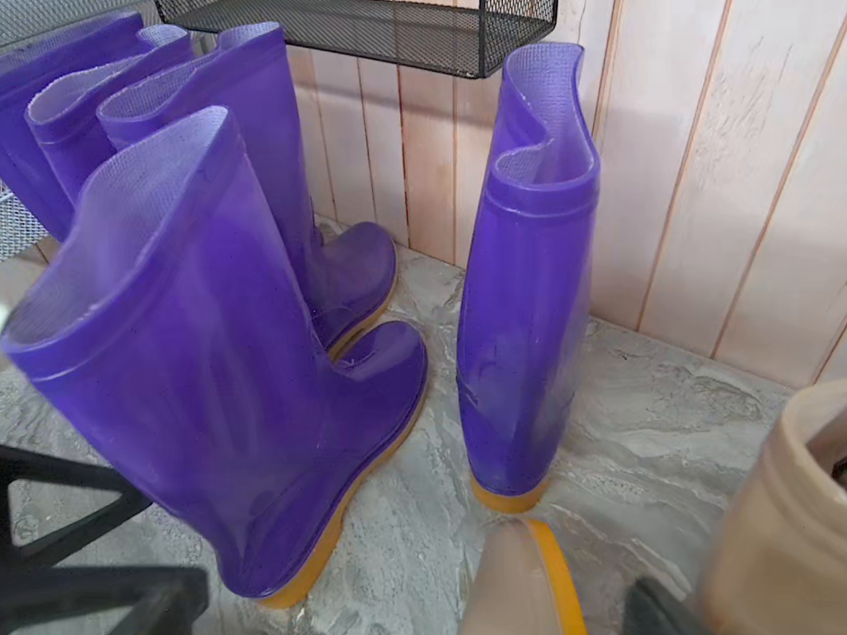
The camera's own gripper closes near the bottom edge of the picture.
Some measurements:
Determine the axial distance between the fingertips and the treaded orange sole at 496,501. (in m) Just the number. 0.230
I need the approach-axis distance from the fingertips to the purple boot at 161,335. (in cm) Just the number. 11.7
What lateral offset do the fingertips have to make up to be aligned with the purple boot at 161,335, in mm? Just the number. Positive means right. -97
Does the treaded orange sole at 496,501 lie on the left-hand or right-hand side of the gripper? right
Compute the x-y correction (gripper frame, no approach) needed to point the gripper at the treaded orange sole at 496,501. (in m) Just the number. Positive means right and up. (0.061, -0.207)
